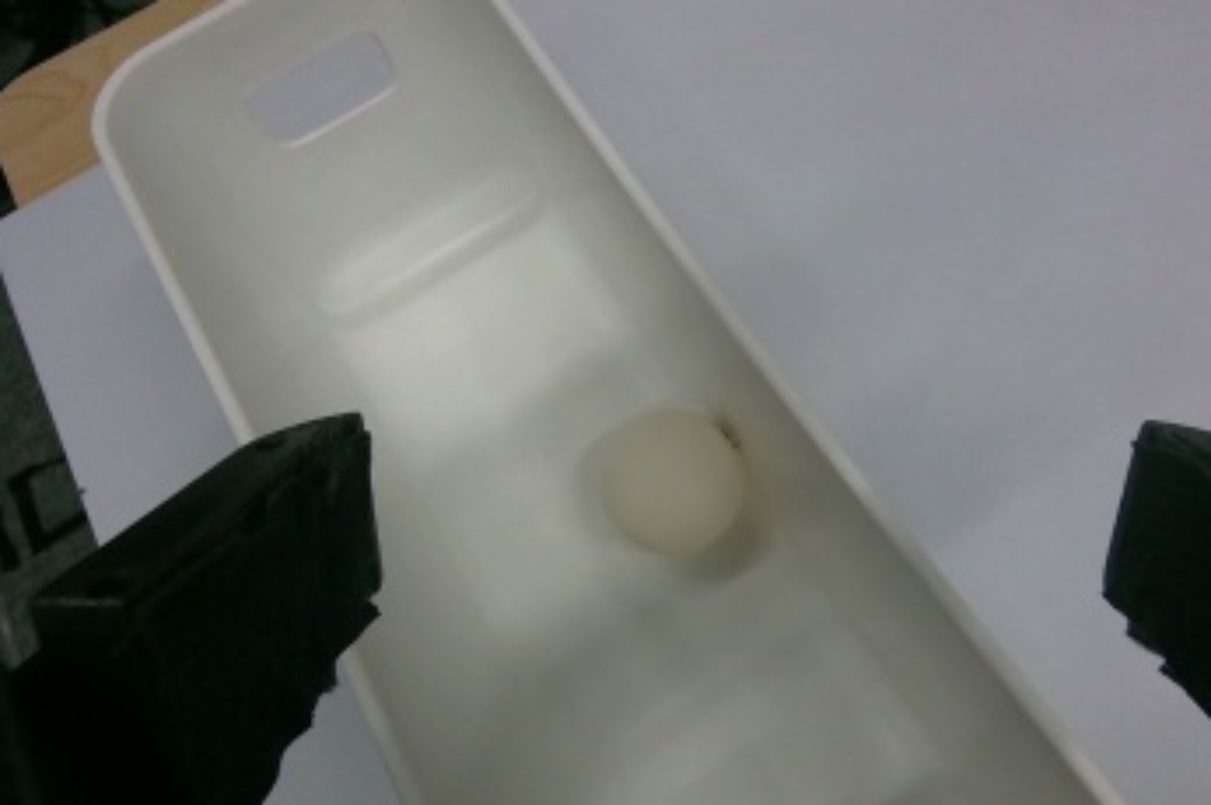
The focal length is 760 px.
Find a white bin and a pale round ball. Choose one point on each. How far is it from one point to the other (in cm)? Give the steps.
White bin: at (908, 579), depth ~ 13.7 cm
Pale round ball: at (673, 481), depth ~ 22.9 cm
Offset in the image plane ~ 4.4 cm
Depth offset = 22.9 - 13.7 = 9.2 cm
Distance = sqrt(offset in the image plane**2 + depth offset**2) = sqrt(4.4**2 + 9.2**2) = 10.2 cm
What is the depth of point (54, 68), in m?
0.34
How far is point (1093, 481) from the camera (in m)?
0.22
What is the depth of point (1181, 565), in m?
0.08
